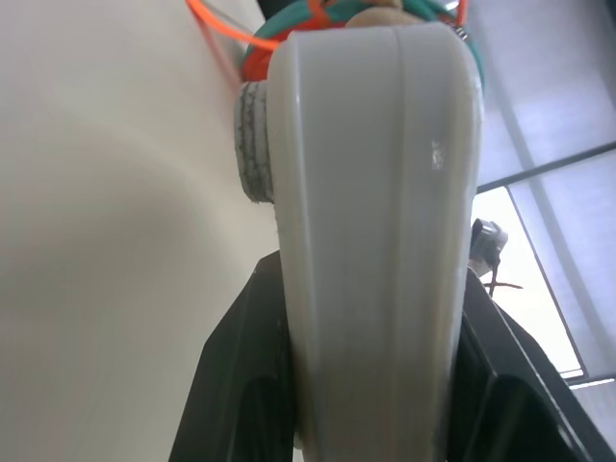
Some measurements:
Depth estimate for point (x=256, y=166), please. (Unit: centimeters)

The camera is 6.5 centimeters from point (x=256, y=166).

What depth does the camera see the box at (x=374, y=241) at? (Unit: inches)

Depth: 2.3 inches.

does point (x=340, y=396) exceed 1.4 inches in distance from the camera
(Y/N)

Y.

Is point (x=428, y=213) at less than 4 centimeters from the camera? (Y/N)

N.

